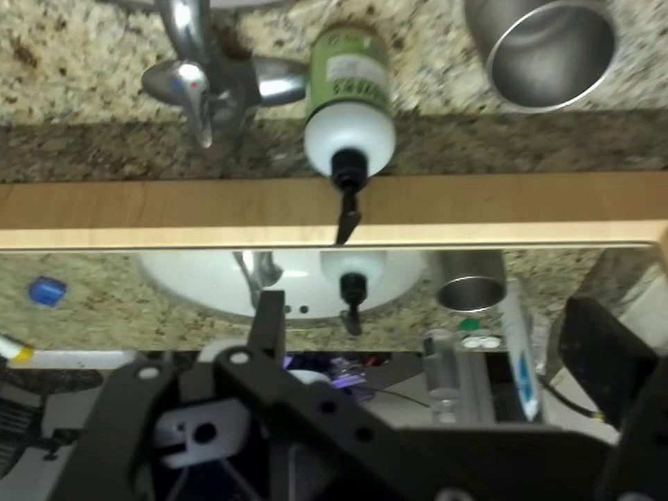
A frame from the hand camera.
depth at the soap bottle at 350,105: 360 mm.
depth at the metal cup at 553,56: 410 mm.
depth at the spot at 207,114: 363 mm.
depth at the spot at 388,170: 458 mm.
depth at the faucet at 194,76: 328 mm.
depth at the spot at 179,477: 110 mm.
